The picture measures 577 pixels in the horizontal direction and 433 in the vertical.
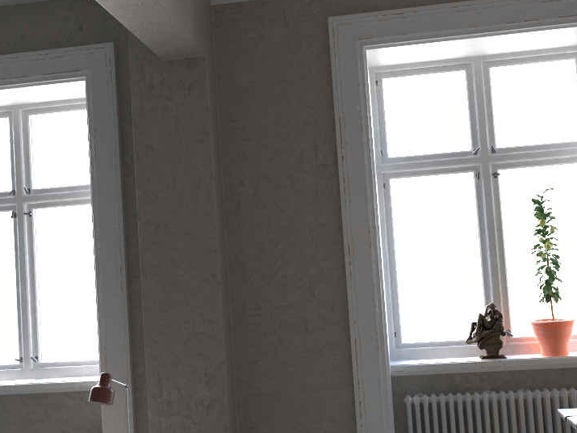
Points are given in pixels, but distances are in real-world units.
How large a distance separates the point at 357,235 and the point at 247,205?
68 centimetres

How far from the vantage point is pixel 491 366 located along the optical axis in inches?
163

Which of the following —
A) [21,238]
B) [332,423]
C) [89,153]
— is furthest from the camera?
[21,238]

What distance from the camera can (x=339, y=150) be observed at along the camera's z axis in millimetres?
4167

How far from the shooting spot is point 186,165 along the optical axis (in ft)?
13.5

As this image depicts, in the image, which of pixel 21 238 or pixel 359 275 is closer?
pixel 359 275

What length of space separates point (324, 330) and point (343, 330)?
11cm

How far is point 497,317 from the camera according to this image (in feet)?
13.8

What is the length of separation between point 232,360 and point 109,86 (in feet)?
5.99

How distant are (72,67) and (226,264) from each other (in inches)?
61.6

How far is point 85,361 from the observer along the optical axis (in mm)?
4750

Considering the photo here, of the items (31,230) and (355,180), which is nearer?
(355,180)

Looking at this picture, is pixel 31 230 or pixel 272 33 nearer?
pixel 272 33

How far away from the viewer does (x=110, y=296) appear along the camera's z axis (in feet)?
14.2

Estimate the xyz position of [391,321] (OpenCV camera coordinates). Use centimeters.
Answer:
(65, 65, 444)

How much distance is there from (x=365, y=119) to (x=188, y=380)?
180 cm

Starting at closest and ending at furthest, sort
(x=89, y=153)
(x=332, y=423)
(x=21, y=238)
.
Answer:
(x=332, y=423), (x=89, y=153), (x=21, y=238)

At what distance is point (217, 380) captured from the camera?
401 cm

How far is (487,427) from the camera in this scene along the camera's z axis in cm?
406

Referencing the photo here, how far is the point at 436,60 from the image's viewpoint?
178 inches

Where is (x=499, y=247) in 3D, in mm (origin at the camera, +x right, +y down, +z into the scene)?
(1308, 193, 4400)

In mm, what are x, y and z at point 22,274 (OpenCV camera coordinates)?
(-1795, 390, 4835)

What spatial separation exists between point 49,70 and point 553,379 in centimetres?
357
